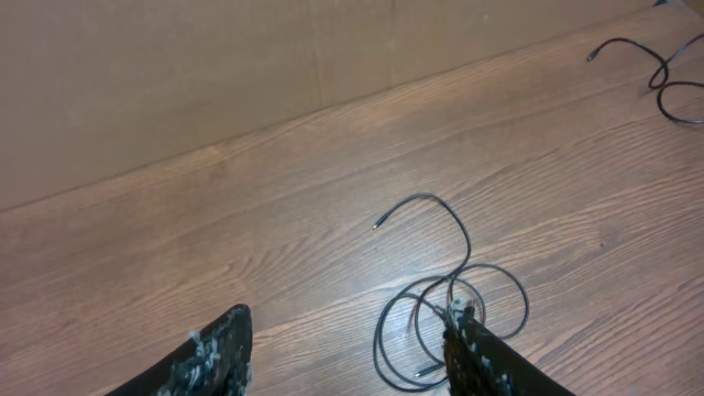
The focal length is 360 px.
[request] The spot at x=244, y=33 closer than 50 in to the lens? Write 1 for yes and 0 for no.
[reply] 1
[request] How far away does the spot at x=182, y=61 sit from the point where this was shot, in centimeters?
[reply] 54.5 cm.
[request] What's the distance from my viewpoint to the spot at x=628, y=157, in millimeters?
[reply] 657 mm.
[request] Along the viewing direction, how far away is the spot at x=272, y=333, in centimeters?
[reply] 54.9 cm.
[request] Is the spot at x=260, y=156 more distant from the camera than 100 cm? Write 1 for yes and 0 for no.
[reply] 0
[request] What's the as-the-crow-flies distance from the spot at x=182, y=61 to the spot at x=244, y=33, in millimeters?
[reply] 106 mm.
